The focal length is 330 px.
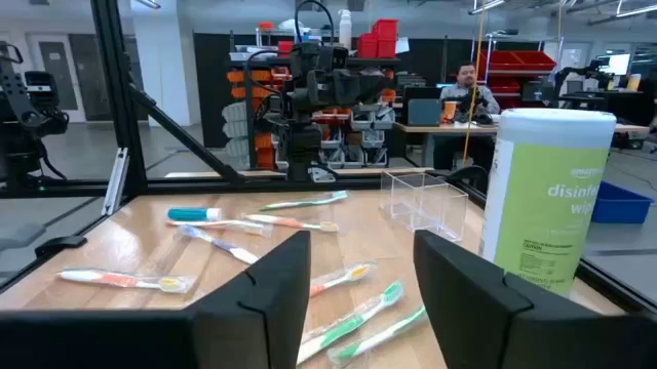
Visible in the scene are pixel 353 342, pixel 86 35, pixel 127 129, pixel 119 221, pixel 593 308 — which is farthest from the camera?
pixel 86 35

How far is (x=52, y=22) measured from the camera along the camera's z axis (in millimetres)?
4524

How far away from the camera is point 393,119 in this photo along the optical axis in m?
2.292

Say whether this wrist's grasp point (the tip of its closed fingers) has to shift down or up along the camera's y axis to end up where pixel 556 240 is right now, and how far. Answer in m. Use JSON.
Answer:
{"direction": "down", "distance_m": 0.039}

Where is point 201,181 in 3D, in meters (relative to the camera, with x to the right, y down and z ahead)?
(-0.299, -0.010, 0.769)

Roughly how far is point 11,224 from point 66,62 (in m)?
5.390

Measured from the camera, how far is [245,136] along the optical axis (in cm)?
277.3

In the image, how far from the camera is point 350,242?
0.526m

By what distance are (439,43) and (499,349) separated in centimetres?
531.7

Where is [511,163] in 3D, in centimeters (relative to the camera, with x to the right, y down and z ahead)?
(19.2, -2.4, 34.8)

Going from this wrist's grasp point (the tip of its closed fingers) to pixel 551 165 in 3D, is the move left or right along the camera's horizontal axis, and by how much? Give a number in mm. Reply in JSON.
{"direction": "right", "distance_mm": 209}

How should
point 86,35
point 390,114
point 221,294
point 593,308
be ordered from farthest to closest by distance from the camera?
point 86,35 > point 390,114 > point 593,308 > point 221,294

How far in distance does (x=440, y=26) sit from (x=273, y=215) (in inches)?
204.54

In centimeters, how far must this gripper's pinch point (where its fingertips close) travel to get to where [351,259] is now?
37.7

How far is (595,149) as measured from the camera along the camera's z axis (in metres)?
0.310

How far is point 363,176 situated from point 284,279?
0.749 metres

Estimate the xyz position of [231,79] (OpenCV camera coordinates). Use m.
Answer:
(-0.793, -0.859, 2.654)

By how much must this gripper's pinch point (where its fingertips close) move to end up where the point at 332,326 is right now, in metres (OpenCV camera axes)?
(-0.009, 0.128, 0.234)

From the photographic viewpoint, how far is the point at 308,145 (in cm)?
73.0

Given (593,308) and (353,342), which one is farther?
(593,308)

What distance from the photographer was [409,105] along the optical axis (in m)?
2.272

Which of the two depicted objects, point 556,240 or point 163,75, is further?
point 163,75

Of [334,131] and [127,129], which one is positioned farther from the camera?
[334,131]

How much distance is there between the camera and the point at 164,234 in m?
0.549

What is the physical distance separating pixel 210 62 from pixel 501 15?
13.586 feet

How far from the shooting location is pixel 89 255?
48.1cm
